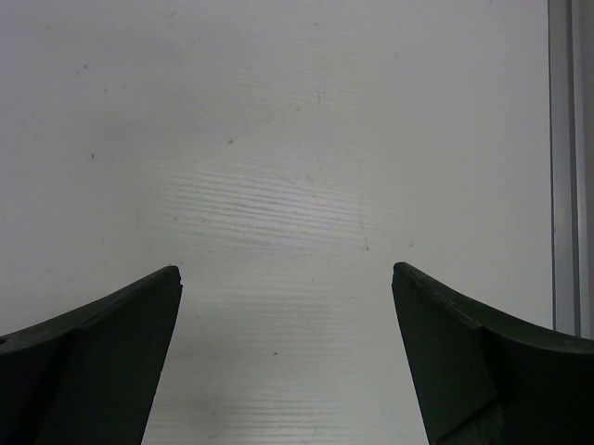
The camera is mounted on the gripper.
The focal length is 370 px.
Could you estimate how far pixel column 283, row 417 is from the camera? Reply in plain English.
About 243 mm.
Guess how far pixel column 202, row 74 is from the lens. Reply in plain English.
It's 252 mm away.
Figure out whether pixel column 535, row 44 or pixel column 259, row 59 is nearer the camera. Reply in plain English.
Pixel column 259, row 59 is nearer the lens.
